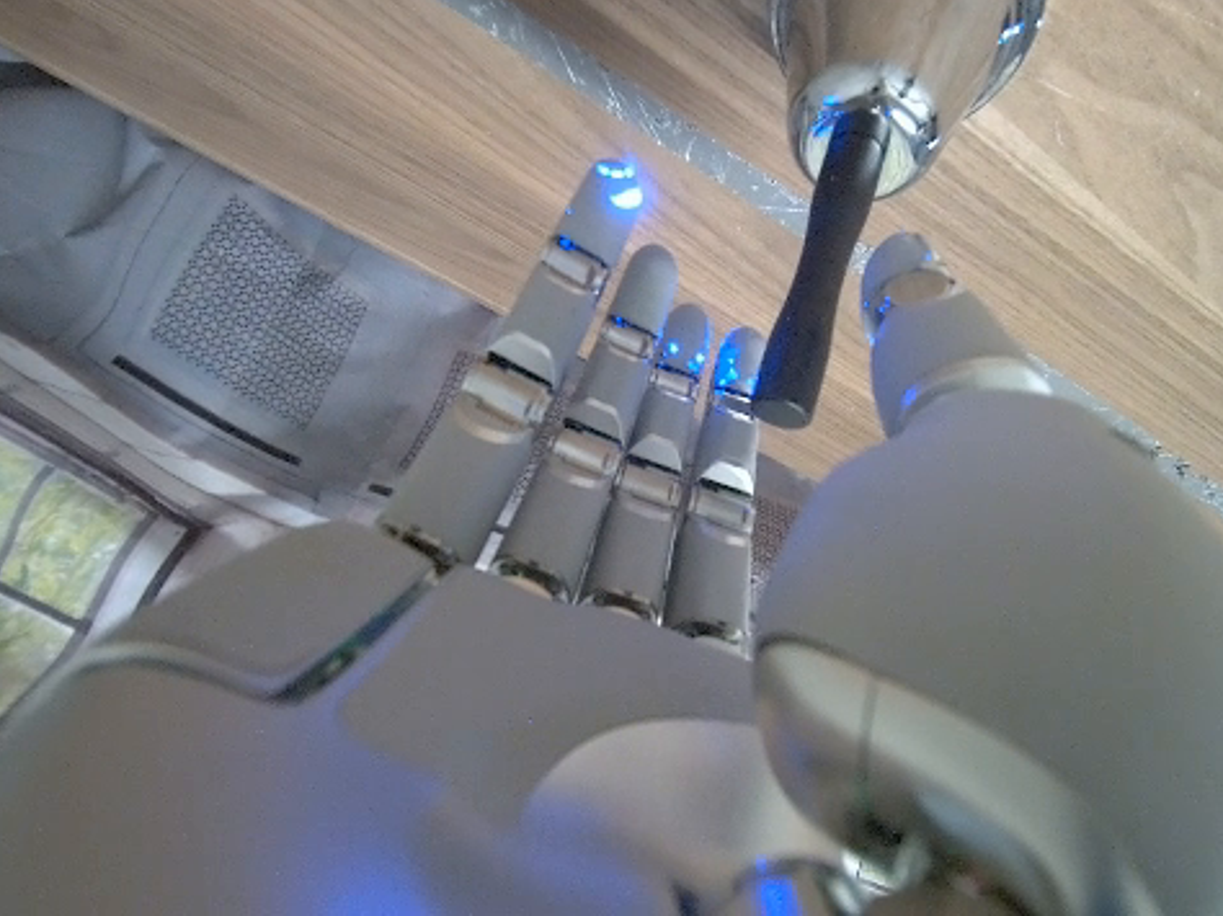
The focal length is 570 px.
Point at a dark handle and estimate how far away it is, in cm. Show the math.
Pixel: (845, 192)
Edges: (776, 426), (866, 111)
Apparent size = sqrt((866 - 776)**2 + (426 - 111)**2) = 328 px
Real size ~ 8.0 cm
Distance = focal length * real size / apparent size = 570 * 8.0 / 328 = 13.9 cm
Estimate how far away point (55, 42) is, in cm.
33.4
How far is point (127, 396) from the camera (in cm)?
37.1
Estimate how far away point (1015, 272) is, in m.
0.239
